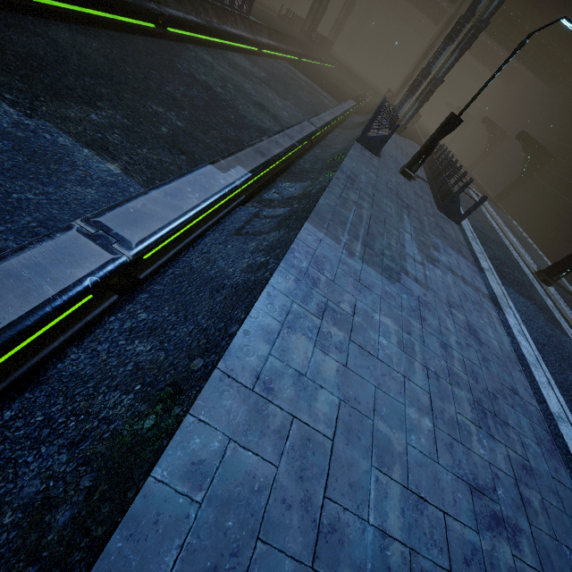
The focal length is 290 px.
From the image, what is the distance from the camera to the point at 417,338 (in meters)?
4.25

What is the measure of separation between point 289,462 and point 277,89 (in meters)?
17.0

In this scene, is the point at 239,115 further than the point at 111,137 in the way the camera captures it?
Yes

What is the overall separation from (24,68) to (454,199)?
1218cm

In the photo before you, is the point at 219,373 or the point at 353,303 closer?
the point at 219,373

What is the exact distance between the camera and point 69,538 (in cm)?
165

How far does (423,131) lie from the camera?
36.8 meters

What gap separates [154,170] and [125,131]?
118 centimetres

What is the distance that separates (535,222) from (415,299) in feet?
79.2

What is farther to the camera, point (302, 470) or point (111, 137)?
point (111, 137)

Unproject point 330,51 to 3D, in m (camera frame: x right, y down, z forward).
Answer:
(7.04, -37.35, 45.53)

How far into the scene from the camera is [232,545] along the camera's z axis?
1.70 m

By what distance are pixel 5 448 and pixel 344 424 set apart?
269 cm

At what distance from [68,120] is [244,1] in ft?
60.6

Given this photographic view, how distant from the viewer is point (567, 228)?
18891mm

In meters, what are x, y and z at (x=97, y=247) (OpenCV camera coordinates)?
(-1.92, -0.40, 2.91)

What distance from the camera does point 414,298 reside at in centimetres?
504

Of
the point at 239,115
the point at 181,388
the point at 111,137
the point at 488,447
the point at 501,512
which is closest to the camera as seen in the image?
the point at 181,388

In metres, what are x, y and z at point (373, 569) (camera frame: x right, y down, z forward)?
(0.61, 1.99, 2.00)

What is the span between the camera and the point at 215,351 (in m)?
2.67

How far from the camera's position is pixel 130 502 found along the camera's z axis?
168cm

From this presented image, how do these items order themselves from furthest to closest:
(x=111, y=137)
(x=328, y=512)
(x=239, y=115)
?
(x=239, y=115) > (x=111, y=137) > (x=328, y=512)

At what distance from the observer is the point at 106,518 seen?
5.42 feet
